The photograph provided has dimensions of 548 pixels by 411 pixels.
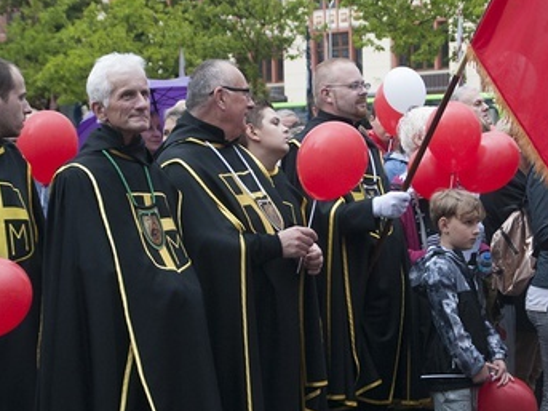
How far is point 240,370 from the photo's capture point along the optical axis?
19.2 feet

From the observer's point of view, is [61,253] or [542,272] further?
[542,272]

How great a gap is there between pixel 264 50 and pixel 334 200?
45.2 meters

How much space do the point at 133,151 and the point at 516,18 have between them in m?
1.93

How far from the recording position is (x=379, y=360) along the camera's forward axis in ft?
23.4

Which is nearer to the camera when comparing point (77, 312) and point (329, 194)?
point (77, 312)

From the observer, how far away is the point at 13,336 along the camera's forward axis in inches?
226

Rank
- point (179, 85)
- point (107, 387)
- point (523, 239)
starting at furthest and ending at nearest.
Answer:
point (179, 85) → point (523, 239) → point (107, 387)

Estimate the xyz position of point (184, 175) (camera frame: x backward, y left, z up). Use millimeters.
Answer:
(-5990, 373, 127)

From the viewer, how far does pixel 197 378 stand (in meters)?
5.40

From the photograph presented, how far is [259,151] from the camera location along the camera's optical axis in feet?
21.2

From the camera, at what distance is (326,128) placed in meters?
6.34

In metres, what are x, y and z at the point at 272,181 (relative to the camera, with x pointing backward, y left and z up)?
(-6.42, 0.01, 0.11)

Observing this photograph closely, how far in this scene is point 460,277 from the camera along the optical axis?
22.0 feet

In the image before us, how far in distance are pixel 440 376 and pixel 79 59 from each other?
157 feet

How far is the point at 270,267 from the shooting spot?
240 inches

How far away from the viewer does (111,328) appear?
5276mm

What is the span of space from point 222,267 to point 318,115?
168cm

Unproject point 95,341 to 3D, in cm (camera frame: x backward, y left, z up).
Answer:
(-526, 65, -50)

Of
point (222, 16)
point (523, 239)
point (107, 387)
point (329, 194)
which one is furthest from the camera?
point (222, 16)

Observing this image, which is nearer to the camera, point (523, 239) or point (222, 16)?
point (523, 239)

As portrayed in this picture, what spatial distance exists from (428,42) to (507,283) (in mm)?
38146

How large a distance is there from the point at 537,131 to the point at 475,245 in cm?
106
